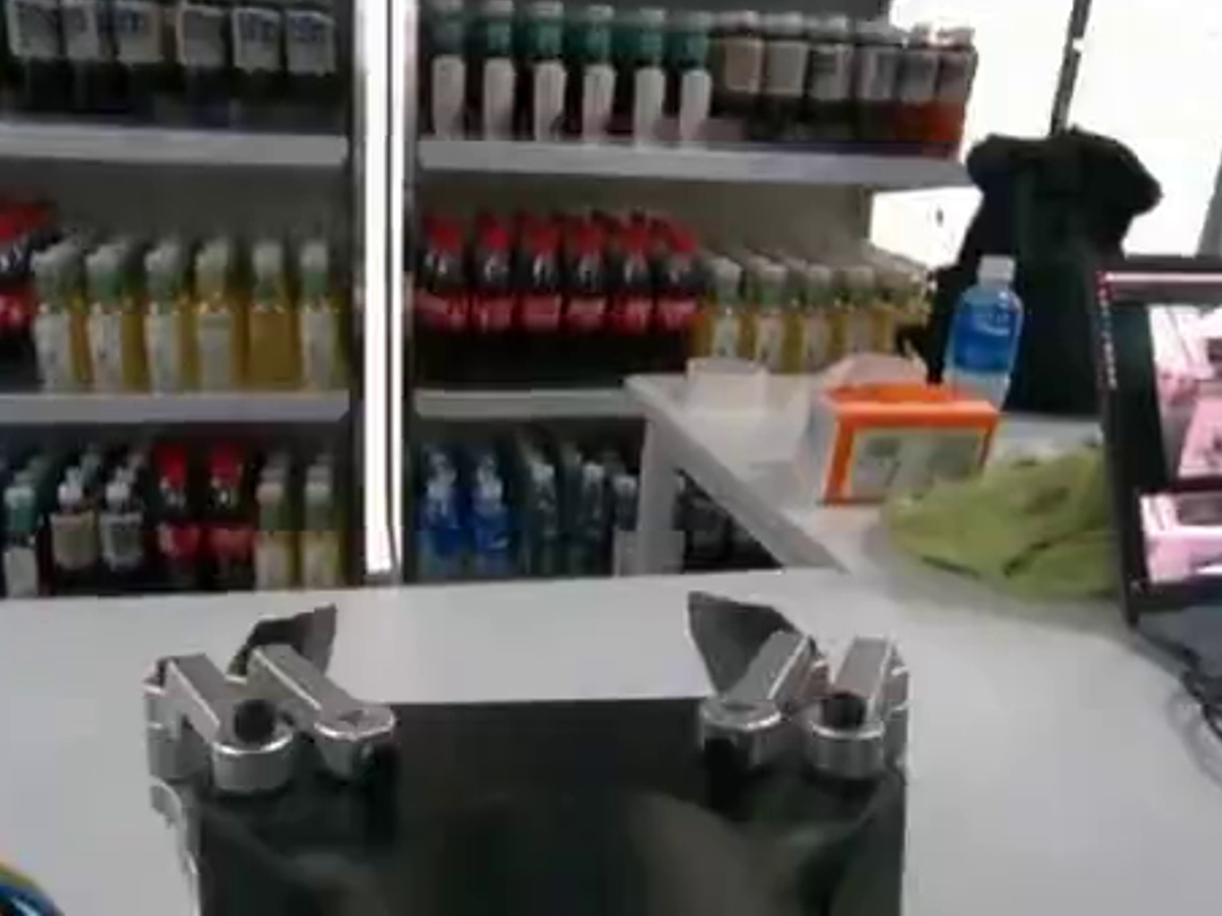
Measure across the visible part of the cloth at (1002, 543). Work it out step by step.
Physical size ≈ 9.8 cm
Edges: (991, 466), (1009, 592)
Size in the image = √((1009 - 991)² + (592 - 466)²) = 127 px
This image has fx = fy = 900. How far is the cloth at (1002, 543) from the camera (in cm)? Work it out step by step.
Distance from the camera = focal length × physical size / size in the image = 900 × 9.8 / 127 = 69.4 cm
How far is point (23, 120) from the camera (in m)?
1.199
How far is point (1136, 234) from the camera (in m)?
2.172
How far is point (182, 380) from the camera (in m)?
1.281
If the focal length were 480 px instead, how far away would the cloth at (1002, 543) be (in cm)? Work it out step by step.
Distance from the camera = focal length × physical size / size in the image = 480 × 9.8 / 127 = 37.0 cm
